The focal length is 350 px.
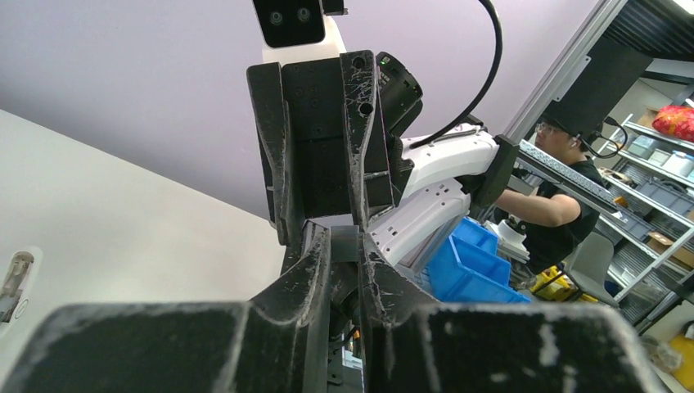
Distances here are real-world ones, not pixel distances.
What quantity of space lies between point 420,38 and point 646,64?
1.813 feet

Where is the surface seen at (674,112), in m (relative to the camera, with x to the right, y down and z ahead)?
(3.237, -0.866, 3.486)

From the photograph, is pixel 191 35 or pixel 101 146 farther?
pixel 101 146

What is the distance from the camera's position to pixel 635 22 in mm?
754

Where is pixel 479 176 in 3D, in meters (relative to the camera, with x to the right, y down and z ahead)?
(0.188, -0.034, 0.514)

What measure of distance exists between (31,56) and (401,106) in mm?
756

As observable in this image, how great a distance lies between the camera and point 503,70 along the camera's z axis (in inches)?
28.57

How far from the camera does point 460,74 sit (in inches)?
28.55

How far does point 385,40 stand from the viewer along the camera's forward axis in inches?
27.20

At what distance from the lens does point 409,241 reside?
51.8 centimetres

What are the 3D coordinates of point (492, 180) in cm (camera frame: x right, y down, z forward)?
(20.3, -2.7, 50.2)

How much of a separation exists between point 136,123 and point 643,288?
4.37 m

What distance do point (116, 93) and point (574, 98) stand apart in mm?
1019

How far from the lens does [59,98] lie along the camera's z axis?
2.276 ft

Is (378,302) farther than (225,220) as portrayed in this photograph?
No

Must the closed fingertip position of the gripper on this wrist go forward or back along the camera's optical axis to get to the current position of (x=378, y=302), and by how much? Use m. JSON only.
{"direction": "back", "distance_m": 0.072}

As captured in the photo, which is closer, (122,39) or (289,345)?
(289,345)

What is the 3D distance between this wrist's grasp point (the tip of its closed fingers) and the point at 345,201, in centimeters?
8.4

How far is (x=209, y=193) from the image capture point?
796 mm

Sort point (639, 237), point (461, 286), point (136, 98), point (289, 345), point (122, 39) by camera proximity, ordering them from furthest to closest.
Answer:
point (639, 237) > point (461, 286) > point (136, 98) > point (122, 39) > point (289, 345)

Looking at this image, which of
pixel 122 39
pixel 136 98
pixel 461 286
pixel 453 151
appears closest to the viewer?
pixel 453 151

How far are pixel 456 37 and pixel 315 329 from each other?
746mm

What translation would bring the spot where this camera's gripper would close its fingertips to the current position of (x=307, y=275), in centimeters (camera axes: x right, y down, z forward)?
(-0.9, 0.3, -5.3)

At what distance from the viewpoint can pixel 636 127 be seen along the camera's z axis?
3896 millimetres

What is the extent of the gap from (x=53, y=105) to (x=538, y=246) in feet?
5.59

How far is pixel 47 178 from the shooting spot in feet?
1.85

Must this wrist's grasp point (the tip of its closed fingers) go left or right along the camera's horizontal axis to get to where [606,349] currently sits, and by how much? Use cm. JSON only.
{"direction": "right", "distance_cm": 2.5}
